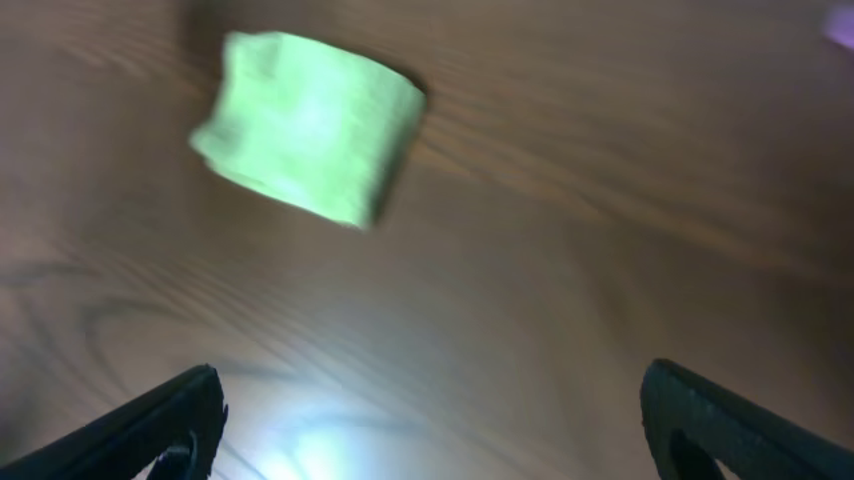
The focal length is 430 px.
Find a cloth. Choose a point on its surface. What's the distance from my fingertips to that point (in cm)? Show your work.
Where the fingertips would meet: at (422, 397), depth ~ 9.5 cm
Cloth: at (303, 138), depth ~ 33.3 cm
Ahead = object depth - fingertip depth = 33.3 - 9.5 = 23.8 cm
Right of the fingertips ~ -9.2 cm
Down from the fingertips ~ -11.2 cm
Distance = sqrt(ahead**2 + right**2 + down**2) = sqrt(23.8**2 + (-9.2)**2 + (-11.2)**2) = 27.9 cm
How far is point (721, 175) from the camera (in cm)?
29.5
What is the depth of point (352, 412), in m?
0.299
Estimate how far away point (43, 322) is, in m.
0.366
